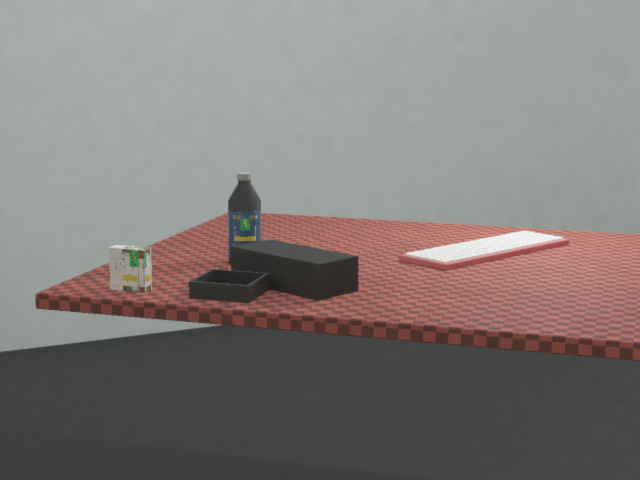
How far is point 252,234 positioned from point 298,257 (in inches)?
10.46

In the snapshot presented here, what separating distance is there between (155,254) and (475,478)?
4.133 ft

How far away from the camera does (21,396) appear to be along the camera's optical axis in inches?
153.01

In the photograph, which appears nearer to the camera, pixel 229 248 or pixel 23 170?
pixel 229 248

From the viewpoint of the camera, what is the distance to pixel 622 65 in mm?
5624

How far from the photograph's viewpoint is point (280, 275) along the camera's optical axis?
6.986 ft

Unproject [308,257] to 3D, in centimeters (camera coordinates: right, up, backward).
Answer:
(-2.1, -3.2, -211.5)

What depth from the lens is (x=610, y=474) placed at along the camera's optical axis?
10.677 ft

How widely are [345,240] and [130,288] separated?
2.222 ft

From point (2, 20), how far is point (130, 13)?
49.2cm

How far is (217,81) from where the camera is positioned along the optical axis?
4.644 metres

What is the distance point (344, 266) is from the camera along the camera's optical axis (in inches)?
83.03

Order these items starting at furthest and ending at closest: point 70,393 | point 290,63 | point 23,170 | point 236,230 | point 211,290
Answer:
point 290,63, point 23,170, point 70,393, point 236,230, point 211,290

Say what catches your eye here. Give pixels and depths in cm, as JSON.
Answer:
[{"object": "bottle", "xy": [243, 214], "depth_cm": 234.4}]

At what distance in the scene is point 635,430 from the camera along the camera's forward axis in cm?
361.3

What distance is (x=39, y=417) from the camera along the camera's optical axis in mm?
3681

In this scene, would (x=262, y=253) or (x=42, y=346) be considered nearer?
(x=262, y=253)

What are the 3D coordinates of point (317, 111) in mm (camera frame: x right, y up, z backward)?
(-11, 548, -4880)
